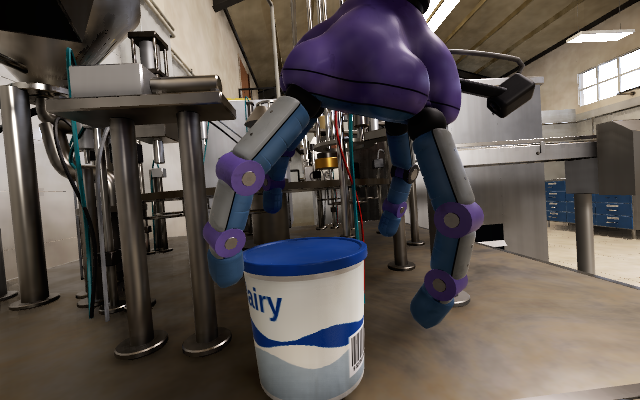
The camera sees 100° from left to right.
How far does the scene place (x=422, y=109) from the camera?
0.546 ft

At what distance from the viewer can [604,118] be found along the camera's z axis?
777.4 centimetres

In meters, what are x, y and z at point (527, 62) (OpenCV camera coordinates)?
(7.827, -5.186, 10.087)

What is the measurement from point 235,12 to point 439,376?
26.177 feet

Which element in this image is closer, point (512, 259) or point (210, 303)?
point (210, 303)

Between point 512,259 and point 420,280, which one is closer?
point 420,280

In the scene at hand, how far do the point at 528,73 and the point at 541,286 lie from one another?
13296mm

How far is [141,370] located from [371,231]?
0.942 meters

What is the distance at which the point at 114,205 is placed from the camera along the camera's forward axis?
59.9cm

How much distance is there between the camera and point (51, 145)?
0.565 m

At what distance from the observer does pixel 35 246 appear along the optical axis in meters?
0.531

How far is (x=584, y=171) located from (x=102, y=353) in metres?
1.432

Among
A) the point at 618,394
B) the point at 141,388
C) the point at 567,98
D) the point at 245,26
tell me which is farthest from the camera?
the point at 567,98

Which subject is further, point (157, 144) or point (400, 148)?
point (157, 144)

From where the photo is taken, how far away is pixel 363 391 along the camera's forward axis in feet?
0.785

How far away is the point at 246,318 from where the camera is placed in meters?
0.402

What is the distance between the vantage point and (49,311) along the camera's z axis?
490 millimetres

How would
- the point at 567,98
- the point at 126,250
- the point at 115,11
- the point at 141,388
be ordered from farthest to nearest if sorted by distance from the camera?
the point at 567,98 → the point at 115,11 → the point at 126,250 → the point at 141,388

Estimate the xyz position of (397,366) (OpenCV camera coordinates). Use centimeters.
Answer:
(7.8, 16.8, 26.9)

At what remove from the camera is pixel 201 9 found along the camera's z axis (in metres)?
4.620

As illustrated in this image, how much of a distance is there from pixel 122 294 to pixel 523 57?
13517 mm

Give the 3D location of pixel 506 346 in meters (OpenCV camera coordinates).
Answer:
(0.201, 0.158, 0.289)

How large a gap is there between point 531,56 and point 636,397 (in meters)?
13.347
